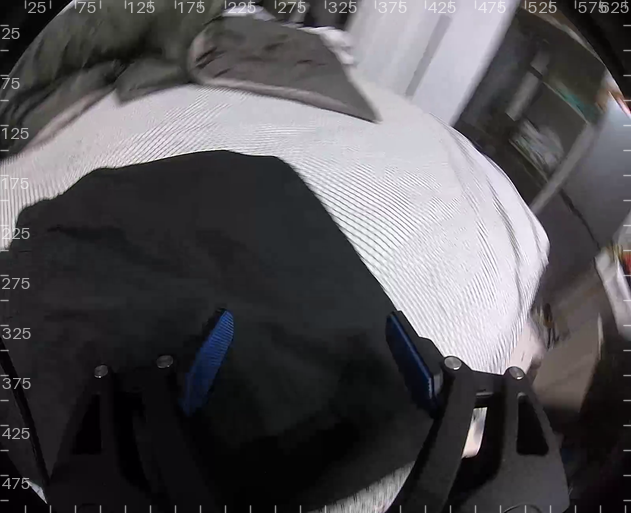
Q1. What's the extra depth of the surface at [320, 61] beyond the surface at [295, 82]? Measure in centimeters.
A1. That's about 19.8 centimetres.

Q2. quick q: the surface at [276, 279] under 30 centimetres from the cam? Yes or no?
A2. Yes

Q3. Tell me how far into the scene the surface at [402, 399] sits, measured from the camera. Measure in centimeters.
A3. Its depth is about 11.2 centimetres.

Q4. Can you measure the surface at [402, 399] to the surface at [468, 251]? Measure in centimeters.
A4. Around 22.3 centimetres.

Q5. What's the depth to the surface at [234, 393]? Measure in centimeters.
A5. The depth is 9.7 centimetres.

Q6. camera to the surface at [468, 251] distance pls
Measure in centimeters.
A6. I'd say 25.8 centimetres.

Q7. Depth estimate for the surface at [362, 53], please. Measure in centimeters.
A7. 141.6 centimetres.

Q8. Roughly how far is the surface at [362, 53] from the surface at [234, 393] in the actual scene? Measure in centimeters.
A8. It's about 215.8 centimetres.

